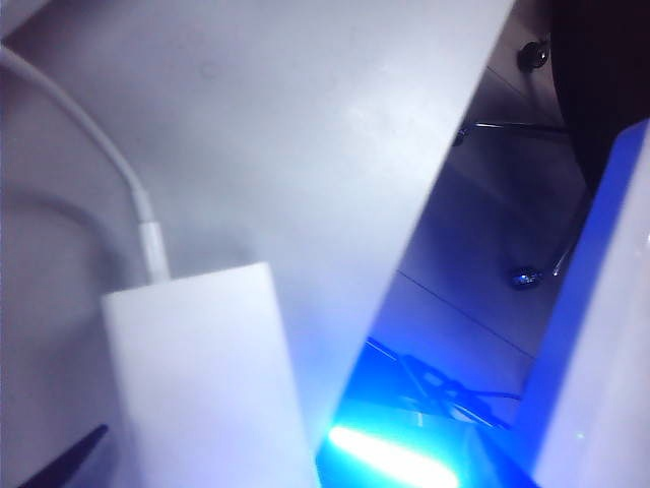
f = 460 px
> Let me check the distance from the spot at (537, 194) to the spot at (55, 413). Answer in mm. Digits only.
1203
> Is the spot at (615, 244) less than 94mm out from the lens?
Nope
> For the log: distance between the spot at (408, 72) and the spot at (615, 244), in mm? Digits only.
132
